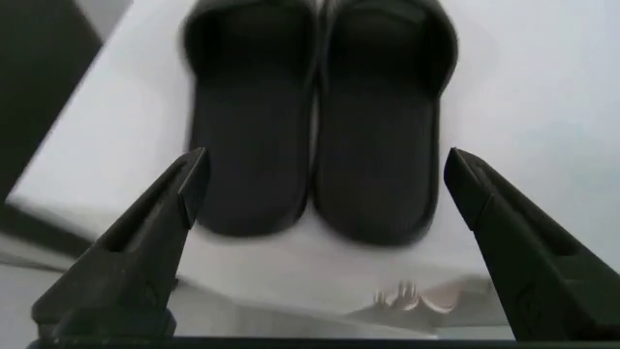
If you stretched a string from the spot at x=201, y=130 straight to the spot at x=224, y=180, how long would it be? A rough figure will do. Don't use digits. four centimetres
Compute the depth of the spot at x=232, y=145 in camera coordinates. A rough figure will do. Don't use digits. twenty-one centimetres
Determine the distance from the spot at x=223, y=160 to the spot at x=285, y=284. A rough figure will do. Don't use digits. nine centimetres
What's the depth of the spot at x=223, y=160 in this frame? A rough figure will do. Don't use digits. twenty-one centimetres
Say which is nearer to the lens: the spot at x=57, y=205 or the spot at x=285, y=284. the spot at x=285, y=284
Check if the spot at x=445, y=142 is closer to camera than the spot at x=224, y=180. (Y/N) N
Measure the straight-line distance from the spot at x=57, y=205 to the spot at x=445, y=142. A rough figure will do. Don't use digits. twenty-eight centimetres
